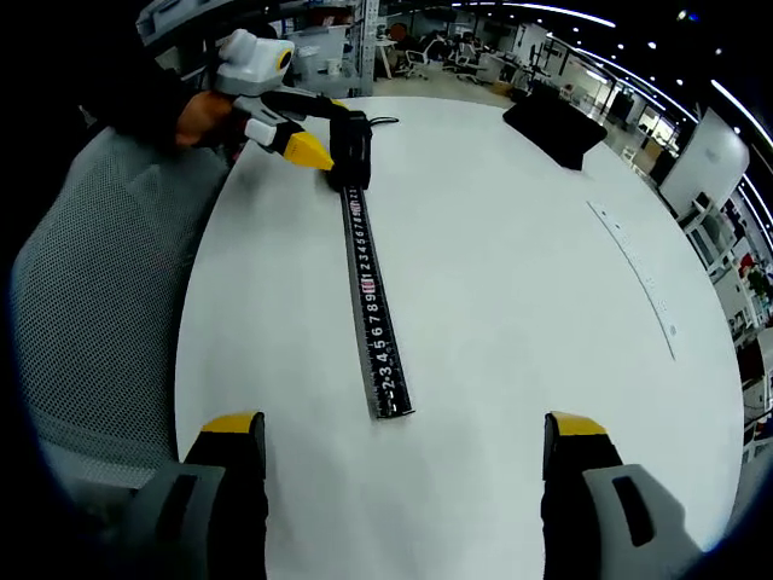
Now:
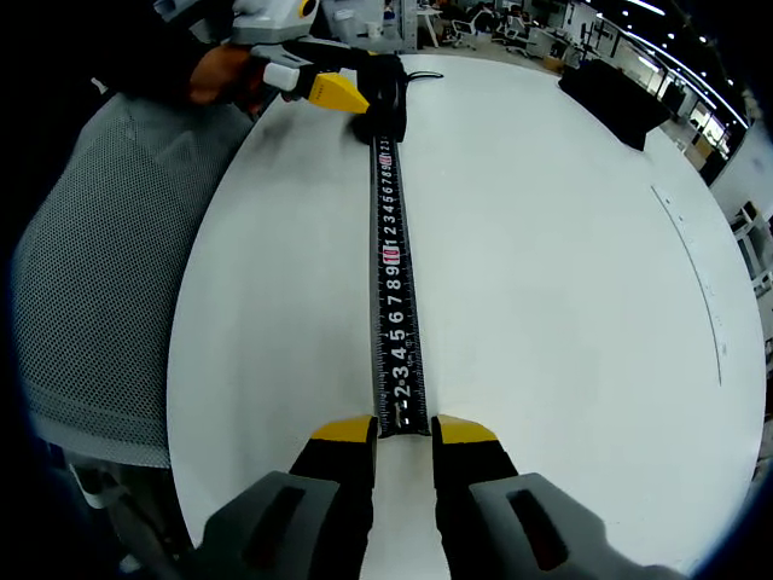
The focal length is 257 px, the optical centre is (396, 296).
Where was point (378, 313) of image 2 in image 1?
[364, 330]
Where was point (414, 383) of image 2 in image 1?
[397, 378]
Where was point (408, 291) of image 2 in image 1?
[384, 312]
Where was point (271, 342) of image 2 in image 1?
[273, 364]
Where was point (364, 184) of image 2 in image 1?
[338, 230]
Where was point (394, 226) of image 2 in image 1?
[368, 263]
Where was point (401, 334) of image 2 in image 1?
[382, 343]
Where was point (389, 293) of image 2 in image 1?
[370, 314]
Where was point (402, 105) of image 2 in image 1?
[367, 157]
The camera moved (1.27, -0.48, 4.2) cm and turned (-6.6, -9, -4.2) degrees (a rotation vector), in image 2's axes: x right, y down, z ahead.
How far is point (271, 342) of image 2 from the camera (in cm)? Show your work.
Match in image 1: (273, 364)
Lens distortion: too large to triangulate
Depth ≈ 14.8 cm
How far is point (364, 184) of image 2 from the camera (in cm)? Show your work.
Match in image 1: (338, 230)
Lens distortion: too large to triangulate
Depth ≈ 19.7 cm
